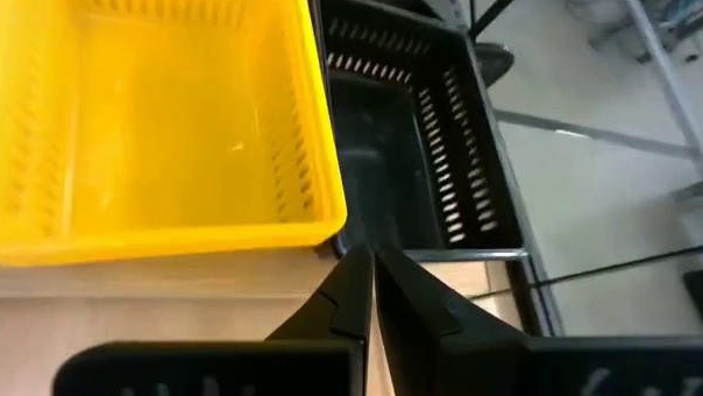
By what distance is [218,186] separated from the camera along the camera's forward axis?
0.199 m

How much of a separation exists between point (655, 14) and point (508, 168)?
10.752ft

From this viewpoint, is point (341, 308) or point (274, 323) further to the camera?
point (274, 323)

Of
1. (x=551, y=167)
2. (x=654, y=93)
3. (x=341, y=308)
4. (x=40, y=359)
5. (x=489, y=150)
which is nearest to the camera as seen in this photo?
(x=341, y=308)

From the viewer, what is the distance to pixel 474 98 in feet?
0.785

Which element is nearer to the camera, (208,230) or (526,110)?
(208,230)

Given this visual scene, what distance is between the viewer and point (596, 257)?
1782 millimetres

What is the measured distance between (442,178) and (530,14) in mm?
2563

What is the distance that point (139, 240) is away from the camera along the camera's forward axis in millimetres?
118

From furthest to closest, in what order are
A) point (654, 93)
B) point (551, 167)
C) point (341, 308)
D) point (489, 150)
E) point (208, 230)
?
1. point (654, 93)
2. point (551, 167)
3. point (489, 150)
4. point (208, 230)
5. point (341, 308)

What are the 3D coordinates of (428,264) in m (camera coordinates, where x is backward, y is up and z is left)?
(-0.238, -0.042, -0.048)

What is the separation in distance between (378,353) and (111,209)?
177 mm

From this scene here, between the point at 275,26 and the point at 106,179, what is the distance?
0.113 m

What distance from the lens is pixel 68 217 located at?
161 millimetres

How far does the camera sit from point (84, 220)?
16.4 centimetres

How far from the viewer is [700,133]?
8.957ft

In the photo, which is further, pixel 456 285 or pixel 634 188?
pixel 634 188

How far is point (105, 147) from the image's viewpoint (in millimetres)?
179

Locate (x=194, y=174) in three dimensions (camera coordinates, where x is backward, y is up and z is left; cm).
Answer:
(-19.7, 1.2, 8.2)

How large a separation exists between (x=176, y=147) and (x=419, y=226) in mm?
151

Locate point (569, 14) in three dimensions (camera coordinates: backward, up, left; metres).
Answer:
(-2.564, 1.228, -1.462)

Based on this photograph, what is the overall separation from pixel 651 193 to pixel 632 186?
164mm

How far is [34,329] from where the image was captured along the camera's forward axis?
17.7 cm
